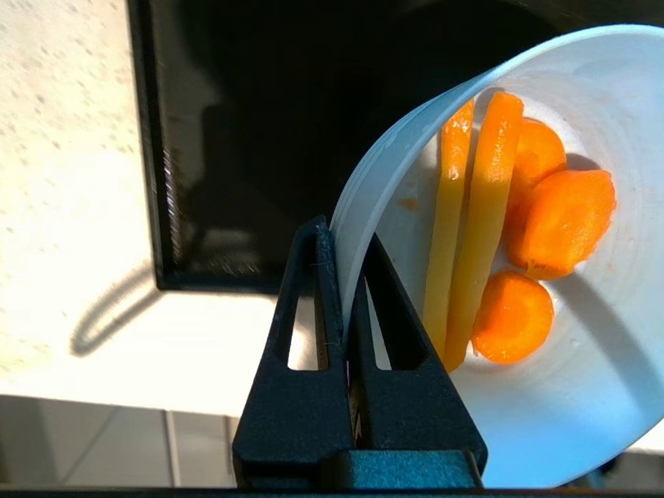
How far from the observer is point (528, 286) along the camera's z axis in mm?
159

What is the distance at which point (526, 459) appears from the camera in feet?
0.537

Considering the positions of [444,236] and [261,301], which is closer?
[444,236]

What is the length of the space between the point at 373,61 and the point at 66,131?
154mm

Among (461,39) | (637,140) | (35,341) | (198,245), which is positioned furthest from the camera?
(35,341)

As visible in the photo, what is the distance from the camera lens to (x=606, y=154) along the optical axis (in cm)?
16.0

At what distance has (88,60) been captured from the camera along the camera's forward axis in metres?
0.204

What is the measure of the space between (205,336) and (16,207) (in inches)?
4.89

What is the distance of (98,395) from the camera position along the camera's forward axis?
268 millimetres

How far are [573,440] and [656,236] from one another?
0.254ft

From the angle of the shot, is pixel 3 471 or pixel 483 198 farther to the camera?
pixel 3 471

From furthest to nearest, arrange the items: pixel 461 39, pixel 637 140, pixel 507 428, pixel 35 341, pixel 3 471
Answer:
1. pixel 3 471
2. pixel 35 341
3. pixel 461 39
4. pixel 507 428
5. pixel 637 140

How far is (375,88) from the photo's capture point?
20.3 centimetres

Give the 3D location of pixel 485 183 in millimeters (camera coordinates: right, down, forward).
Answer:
(43, -18, 132)

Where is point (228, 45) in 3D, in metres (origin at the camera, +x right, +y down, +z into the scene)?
(-0.046, -0.090, 0.197)

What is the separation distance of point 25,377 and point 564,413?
29.5 centimetres

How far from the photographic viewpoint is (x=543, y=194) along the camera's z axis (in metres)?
0.145

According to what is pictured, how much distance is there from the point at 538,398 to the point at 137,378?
216 millimetres

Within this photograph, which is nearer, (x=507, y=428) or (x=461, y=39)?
(x=507, y=428)

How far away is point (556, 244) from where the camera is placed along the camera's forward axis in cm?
14.6

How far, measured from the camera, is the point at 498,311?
6.24 inches

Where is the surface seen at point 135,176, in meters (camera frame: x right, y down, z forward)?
(-0.100, -0.037, 0.222)

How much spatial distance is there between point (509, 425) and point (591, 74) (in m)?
0.122
